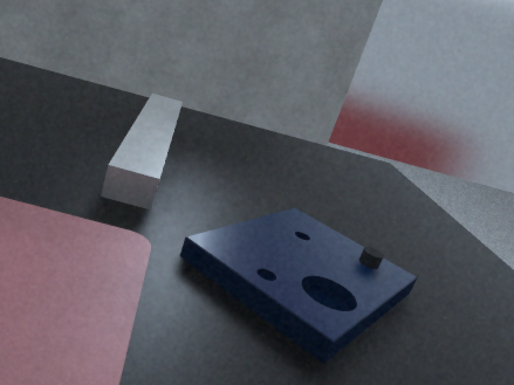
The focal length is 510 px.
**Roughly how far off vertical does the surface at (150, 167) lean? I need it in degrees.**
90

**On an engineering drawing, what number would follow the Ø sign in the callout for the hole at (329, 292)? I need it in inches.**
1

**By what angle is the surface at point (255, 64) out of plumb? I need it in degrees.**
0

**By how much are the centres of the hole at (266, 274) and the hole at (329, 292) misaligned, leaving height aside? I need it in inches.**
1

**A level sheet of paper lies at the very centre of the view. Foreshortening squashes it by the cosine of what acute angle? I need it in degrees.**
70

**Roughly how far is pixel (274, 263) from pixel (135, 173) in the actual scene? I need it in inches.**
3

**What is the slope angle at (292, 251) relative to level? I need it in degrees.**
0

